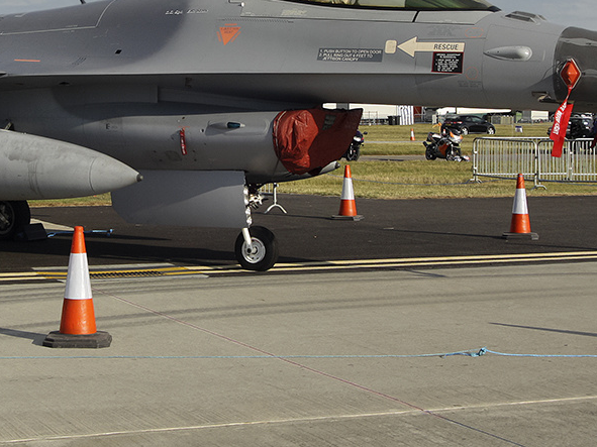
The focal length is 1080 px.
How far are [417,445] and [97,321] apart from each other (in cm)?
366

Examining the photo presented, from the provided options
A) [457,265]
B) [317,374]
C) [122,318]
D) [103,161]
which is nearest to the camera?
[317,374]

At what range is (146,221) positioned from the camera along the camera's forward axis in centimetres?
1086

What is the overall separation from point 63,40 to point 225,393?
21.7 ft

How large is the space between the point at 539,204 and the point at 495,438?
15.8 m

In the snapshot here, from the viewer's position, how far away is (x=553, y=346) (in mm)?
7657

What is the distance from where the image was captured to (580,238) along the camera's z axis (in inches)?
589

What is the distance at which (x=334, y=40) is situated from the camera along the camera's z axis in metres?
10.5

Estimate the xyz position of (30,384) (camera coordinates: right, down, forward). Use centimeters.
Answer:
(-152, 92, 611)

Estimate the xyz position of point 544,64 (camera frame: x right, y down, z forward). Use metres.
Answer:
(2.19, -1.44, 9.99)

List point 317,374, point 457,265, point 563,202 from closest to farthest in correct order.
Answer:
point 317,374 < point 457,265 < point 563,202

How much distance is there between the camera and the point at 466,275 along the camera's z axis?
11225mm

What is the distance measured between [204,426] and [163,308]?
3.50m

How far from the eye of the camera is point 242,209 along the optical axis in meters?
10.7

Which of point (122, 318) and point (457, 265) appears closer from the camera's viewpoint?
point (122, 318)

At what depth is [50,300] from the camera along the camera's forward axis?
357 inches

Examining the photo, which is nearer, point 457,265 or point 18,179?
point 18,179

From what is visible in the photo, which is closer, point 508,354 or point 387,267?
point 508,354

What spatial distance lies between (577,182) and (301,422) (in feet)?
76.8

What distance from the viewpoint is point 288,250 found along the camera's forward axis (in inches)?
517

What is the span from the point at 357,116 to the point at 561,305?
2.92 meters

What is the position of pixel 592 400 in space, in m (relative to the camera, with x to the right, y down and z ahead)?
(1.56, 0.93, 6.22)

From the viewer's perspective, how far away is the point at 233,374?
6.53 metres
